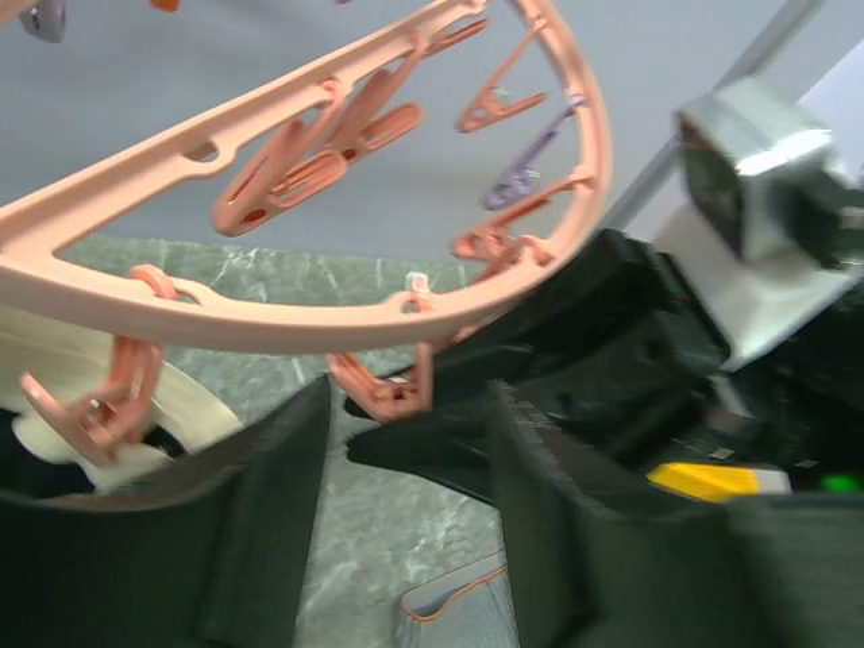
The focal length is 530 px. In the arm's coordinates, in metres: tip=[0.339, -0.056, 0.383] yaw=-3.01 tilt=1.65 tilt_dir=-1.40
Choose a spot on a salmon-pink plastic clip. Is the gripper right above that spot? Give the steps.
Salmon-pink plastic clip: pixel (110, 417)
Going straight down, the gripper lands: below the picture
Offset right in the picture ~ -0.073 m
Offset up in the picture ~ -0.006 m (measured parallel to the ground, though from here the point appears above the landing spot)
Picture right, in the arm's axes = (cos(yaw), sin(yaw)) = (cos(-3.01), sin(-3.01)) = (-0.991, -0.131)
Picture up, in the arm's axes = (-sin(yaw), cos(yaw)) = (0.131, -0.991)
Move = offset right * picture right + offset up * picture up = -0.073 * (-0.991, -0.131) + (-0.006) * (0.131, -0.991) = (0.072, 0.016) m
New position = tip + move = (0.339, -0.056) + (0.072, 0.016) = (0.411, -0.040) m
Length of the move = sqrt(0.072**2 + 0.016**2) = 0.074 m
Lined up (within 0.02 m)? 0.074 >= 0.02, so no
